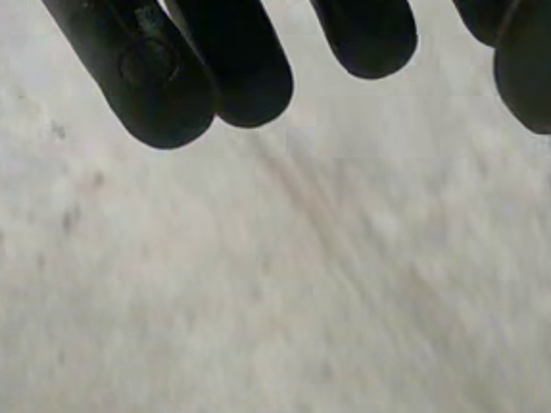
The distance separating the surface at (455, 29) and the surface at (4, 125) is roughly 0.414 m.
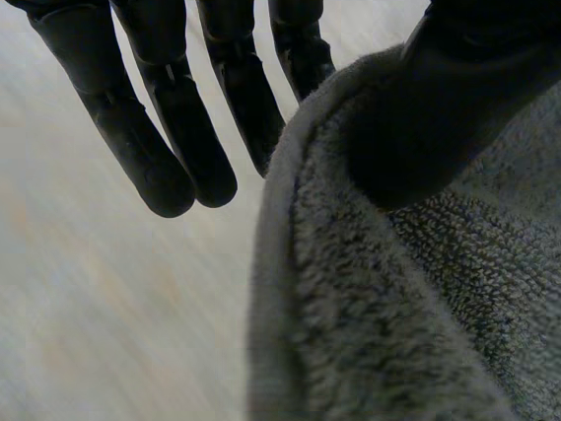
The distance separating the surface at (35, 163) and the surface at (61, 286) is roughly 0.164 m.
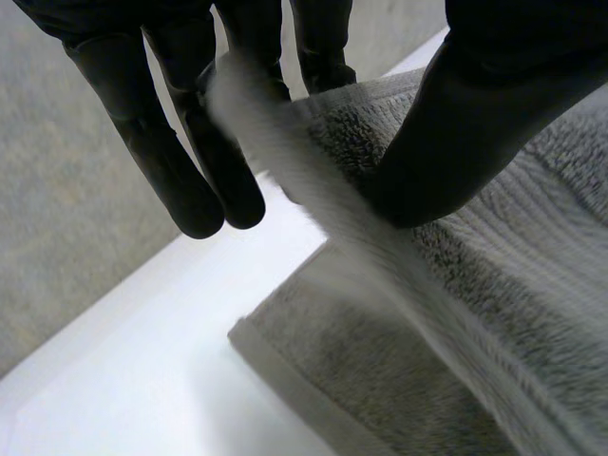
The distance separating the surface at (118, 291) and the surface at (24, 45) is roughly 0.347 m.
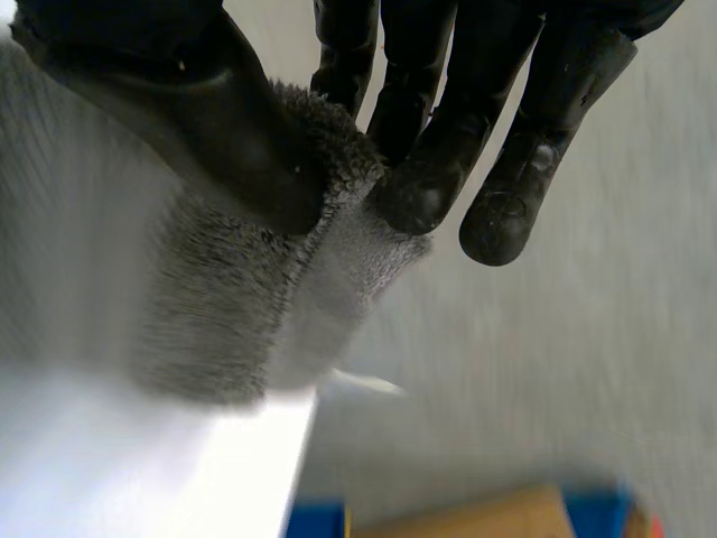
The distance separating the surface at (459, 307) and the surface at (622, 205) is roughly 0.267 m.
